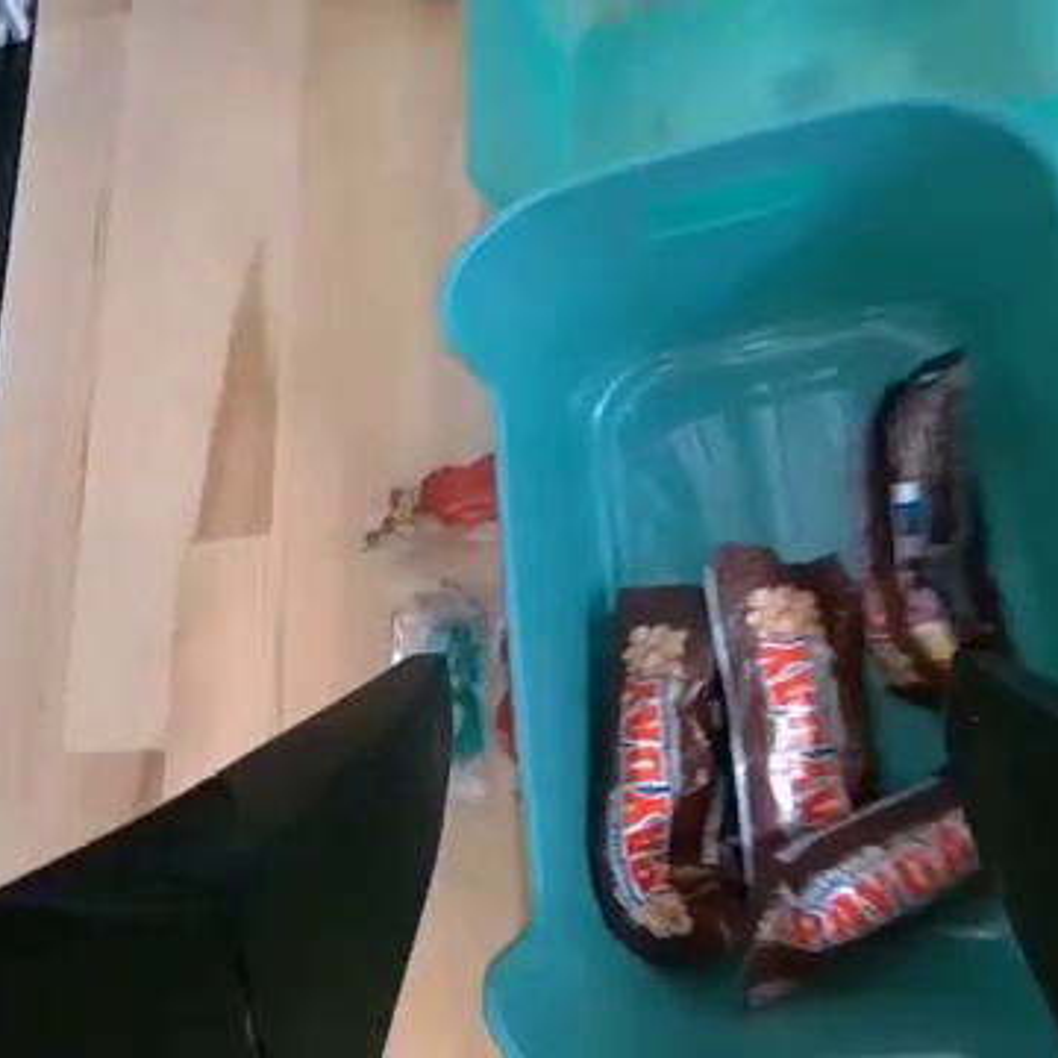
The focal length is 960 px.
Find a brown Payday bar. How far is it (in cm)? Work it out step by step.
Position in the image: (886, 862)
Endpoints: (812, 836), (872, 933)
Span in pixels = √((872 - 812)² + (933 - 836)²) = 114 px
Physical span ≈ 2.4 cm
Depth = focal length × physical span / span in pixels = 960 × 2.4 / 114 = 20.2 cm
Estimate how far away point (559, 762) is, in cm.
23.8
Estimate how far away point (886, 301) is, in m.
0.27
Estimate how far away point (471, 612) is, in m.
0.29
